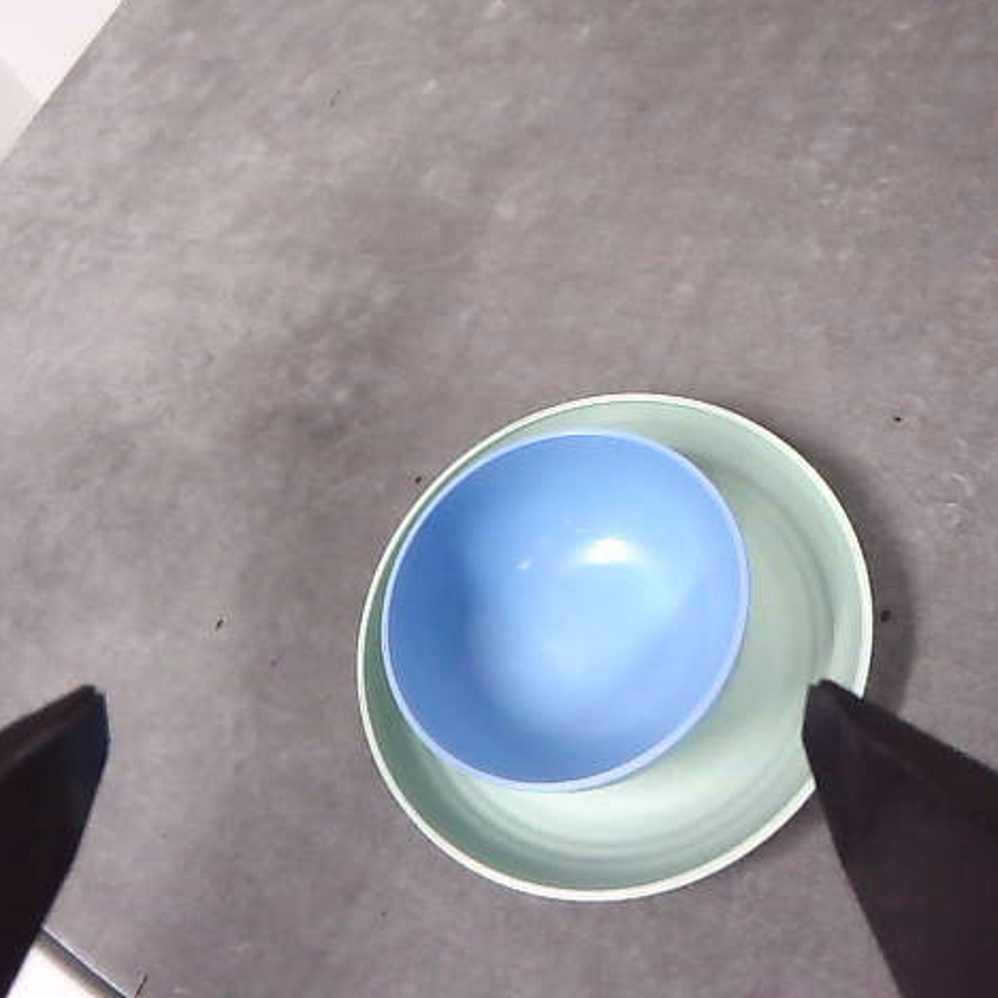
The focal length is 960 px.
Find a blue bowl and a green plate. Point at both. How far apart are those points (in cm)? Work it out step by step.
Blue bowl: pixel (564, 604), depth ≈ 39.4 cm
Green plate: pixel (649, 832), depth ≈ 34.0 cm
Difference in the image plane ≈ 7.7 cm
Depth difference = 39.4 - 34.0 = 5.4 cm
Distance = √(difference in the image plane² + depth difference²) = √(7.7² + 5.4²) = 9.4 cm
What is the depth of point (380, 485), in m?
0.469
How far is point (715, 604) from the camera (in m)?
0.355
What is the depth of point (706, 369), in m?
0.424
